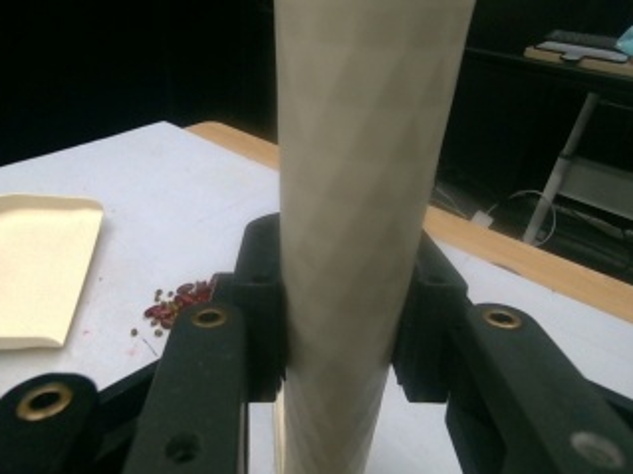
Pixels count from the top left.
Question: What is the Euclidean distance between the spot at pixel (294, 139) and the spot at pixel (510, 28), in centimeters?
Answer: Approx. 186.6 cm

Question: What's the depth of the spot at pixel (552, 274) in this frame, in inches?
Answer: Approx. 18.1 in

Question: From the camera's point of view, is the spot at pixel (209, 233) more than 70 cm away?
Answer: No

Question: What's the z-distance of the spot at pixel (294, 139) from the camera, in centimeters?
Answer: Approx. 6.1 cm

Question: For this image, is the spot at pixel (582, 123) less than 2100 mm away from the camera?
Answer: Yes

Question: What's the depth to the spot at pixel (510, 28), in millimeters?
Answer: Approx. 1612 mm

